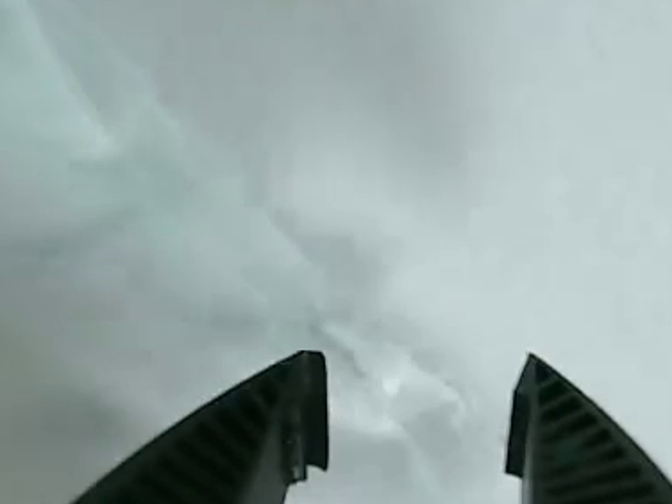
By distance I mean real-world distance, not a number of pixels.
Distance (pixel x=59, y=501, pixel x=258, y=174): 7.8 cm
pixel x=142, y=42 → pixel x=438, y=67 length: 5.4 cm
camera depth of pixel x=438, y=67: 14.9 cm
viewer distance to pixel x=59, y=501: 16.6 cm
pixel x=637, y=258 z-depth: 15.7 cm
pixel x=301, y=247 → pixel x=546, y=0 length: 6.4 cm
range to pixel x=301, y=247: 15.6 cm
